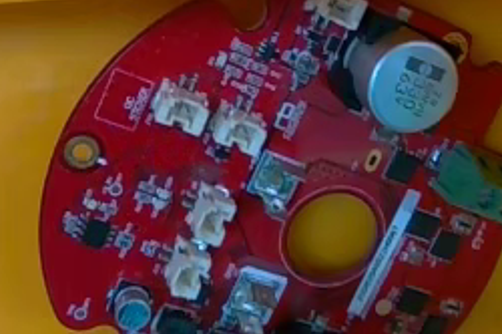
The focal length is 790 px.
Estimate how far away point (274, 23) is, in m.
0.136
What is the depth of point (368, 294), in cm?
15.8
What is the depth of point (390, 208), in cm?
15.4
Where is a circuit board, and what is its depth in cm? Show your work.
Location: (175, 198)
Opposite edges: (43, 202), (454, 208)
Apparent size = sqrt((454 - 43)^2 + (208 - 202)^2) = 411 px
Physical size: about 7.8 cm
Depth = focal length * physical size / apparent size = 790 * 7.8 / 411 = 15.0 cm
